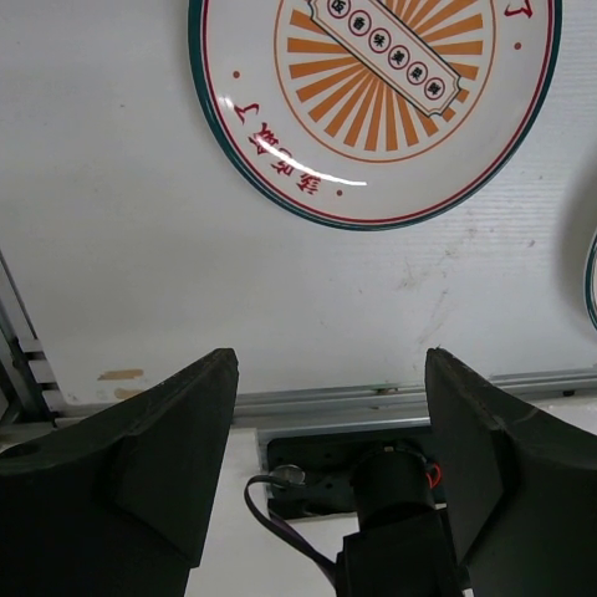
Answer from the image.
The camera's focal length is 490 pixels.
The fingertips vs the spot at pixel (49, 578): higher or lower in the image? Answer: Higher.
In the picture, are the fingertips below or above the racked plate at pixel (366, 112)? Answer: Below.
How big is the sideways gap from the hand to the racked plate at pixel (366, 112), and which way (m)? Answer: Right: 0.017 meters.
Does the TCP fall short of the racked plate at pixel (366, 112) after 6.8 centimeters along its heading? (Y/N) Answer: Y.
